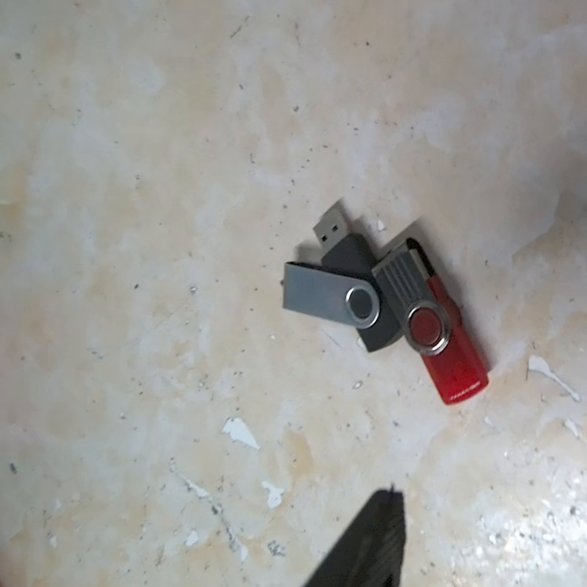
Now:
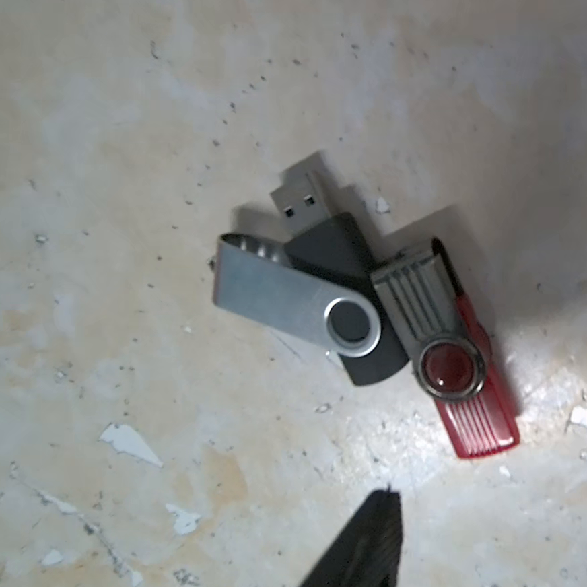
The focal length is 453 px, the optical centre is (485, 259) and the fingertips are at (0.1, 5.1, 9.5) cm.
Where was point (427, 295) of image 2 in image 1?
[407, 276]
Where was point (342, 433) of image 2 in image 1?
[372, 404]
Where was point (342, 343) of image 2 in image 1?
[357, 320]
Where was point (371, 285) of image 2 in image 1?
[371, 274]
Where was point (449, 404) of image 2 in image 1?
[433, 360]
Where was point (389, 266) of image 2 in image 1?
[383, 261]
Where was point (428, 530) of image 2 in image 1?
[439, 485]
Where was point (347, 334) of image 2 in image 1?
[359, 314]
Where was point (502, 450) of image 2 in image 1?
[474, 392]
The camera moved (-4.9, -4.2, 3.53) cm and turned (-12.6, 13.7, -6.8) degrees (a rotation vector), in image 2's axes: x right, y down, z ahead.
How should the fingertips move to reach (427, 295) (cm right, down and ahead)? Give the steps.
Same point in image 1: (407, 276)
Lens distortion: small
Corrected for the turn = (407, 276) rotated by (12.6, -13.7, 6.8) degrees = (290, 155)
Shift in y = 155 - 295 = -140 px
Pixels from centre = 155 - 259 = -104 px
Depth = (focal length · move down - pixels from centre · move ahead) / shift = (453 · (-4.2) - (-104) · 3.53) / (-140) = (-1902.6 - (-367.12)) / (-140) = -1535.48 / (-140) = 11.0 cm
Right of the camera = (x - centre x) · depth / focal length = (427 - 485) · 11.0 / 453 = -1.4 cm
Down from the camera = (y - centre y) · depth / focal length = (295 - 259) · 11.0 / 453 = 0.9 cm
From the fingertips = (right, down, depth) - fingertips = (-1.4, 0.9, 11.0) - (0.1, 5.1, 9.5) = (-1.5, -4.2, 1.5) cm
Is that point where the fingertips would close? no
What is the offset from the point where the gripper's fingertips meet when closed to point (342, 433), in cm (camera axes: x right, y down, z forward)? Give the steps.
Same point in image 1: (372, 404)
Lens distortion: small
Corrected for the turn = (372, 404) rotated by (12.6, -13.7, 6.8) degrees = (243, 287)
Shift in y = 287 - 433 = -146 px
Pixels from centre = 287 - 259 = 28 px
Depth = (focal length · move down - pixels from centre · move ahead) / shift = (453 · (-4.2) - 28 · 3.53) / (-146) = (-1902.6 - 98.84) / (-146) = -2001.44 / (-146) = 13.7 cm
Right of the camera ≈ -4.3 cm
Down from the camera ≈ 4.9 cm
From the fingertips = (right, down, depth) - fingertips = (-4.3, 4.9, 13.7) - (0.1, 5.1, 9.5) = (-4.4, -0.2, 4.2) cm
Is that point where the fingertips would close? no
